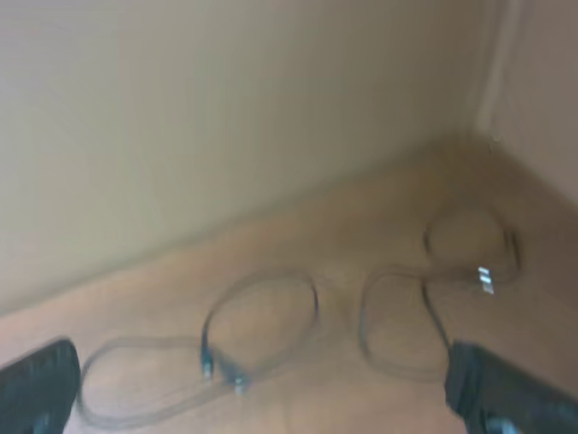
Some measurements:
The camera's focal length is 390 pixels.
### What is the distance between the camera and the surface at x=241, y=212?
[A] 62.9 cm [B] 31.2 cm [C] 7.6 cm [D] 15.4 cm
A

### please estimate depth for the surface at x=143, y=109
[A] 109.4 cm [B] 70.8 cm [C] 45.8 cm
C

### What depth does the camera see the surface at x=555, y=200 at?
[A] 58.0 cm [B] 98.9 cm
A

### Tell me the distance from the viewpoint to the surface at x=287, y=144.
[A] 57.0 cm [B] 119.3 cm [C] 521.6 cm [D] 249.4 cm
A

